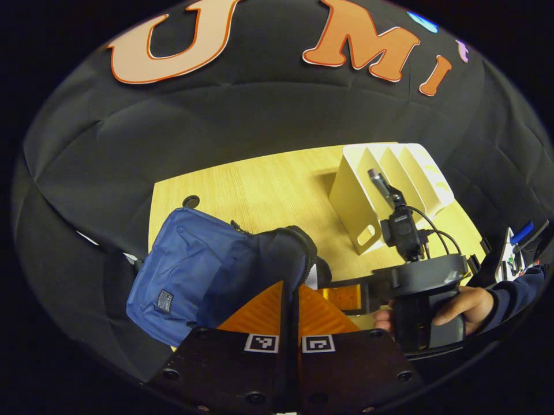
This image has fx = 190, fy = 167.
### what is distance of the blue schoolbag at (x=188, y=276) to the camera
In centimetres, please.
approx. 31 cm

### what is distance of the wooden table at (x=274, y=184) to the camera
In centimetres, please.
approx. 58 cm

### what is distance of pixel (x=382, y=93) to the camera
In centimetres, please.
approx. 43 cm

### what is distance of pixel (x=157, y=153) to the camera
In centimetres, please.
approx. 45 cm

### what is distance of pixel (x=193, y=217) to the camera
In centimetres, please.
approx. 38 cm

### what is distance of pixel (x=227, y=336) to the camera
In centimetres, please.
approx. 6 cm

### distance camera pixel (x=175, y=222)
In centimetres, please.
approx. 36 cm

